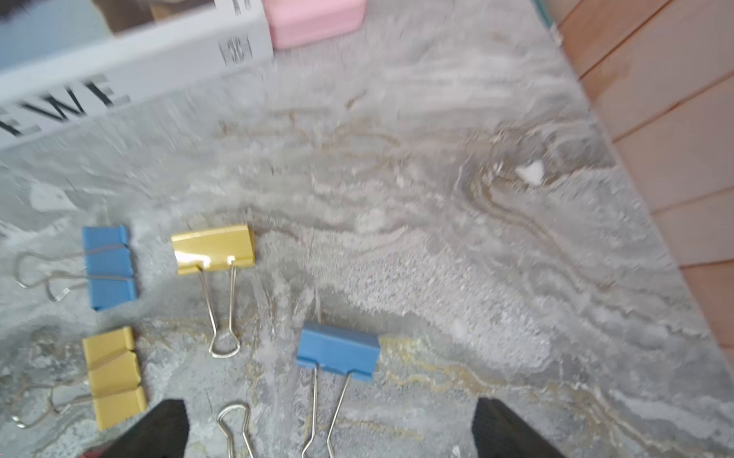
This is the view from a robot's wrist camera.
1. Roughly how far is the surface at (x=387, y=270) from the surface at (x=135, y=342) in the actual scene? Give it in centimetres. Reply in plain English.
Straight-line distance, the surface at (x=387, y=270) to the surface at (x=135, y=342): 17.9 centimeters.
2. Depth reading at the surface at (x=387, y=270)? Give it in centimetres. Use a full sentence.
The surface at (x=387, y=270) has a depth from the camera of 23.5 centimeters.
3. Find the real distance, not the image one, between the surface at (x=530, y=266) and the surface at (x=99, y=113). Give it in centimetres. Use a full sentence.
The segment joining the surface at (x=530, y=266) and the surface at (x=99, y=113) has a length of 34.1 centimeters.
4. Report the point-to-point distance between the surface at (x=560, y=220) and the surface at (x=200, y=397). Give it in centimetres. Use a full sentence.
The vector from the surface at (x=560, y=220) to the surface at (x=200, y=397) has a length of 28.6 centimeters.
